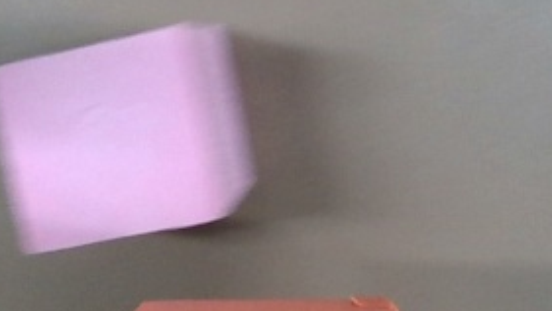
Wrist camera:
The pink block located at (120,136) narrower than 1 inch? No
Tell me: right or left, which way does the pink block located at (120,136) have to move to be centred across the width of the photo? right
